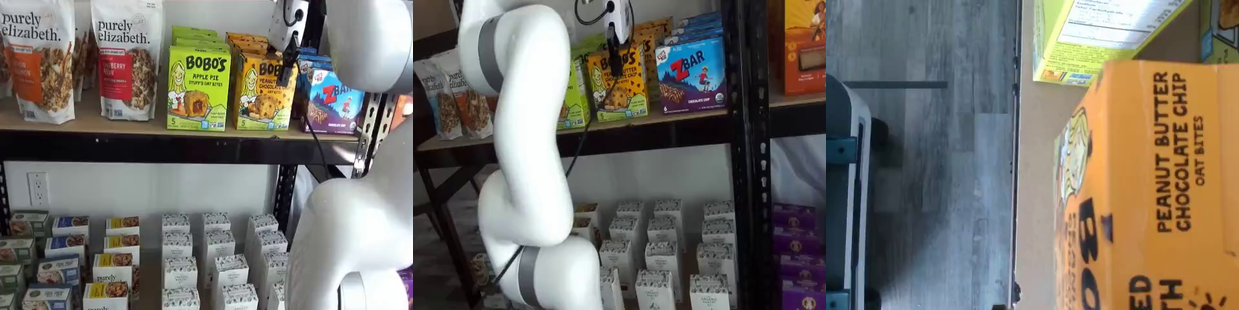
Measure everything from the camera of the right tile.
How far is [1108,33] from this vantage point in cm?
18.5

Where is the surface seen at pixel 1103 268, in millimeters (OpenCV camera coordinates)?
(19, 30, 113)

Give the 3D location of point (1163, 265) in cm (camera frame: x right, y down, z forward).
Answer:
(3.5, 2.9, 11.0)

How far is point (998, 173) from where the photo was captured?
97.0cm

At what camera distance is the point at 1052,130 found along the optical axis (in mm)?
264

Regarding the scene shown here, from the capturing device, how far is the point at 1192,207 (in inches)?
4.45

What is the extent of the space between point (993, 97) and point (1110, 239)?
0.911m

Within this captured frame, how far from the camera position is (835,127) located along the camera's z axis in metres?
0.637

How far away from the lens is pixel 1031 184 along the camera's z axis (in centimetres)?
25.9

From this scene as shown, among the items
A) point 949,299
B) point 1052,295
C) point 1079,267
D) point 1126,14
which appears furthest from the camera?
point 949,299

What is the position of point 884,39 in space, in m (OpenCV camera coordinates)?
(-0.390, -0.310, 0.996)

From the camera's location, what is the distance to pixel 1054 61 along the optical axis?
0.224 m

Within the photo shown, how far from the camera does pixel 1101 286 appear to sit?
4.50 inches

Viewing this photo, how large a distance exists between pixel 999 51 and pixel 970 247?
498 mm

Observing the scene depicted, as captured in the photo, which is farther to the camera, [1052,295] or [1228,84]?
[1052,295]

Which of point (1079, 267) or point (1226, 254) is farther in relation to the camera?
point (1079, 267)

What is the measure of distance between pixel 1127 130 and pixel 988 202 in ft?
2.834

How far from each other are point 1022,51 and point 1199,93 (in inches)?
6.97

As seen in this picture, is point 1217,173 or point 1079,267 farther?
point 1079,267

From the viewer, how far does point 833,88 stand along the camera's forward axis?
64.5 cm

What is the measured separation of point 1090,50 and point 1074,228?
0.100 metres

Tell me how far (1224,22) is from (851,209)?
601 millimetres

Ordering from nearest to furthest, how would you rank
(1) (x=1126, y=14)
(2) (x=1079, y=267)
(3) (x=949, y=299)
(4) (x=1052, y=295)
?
1. (2) (x=1079, y=267)
2. (1) (x=1126, y=14)
3. (4) (x=1052, y=295)
4. (3) (x=949, y=299)
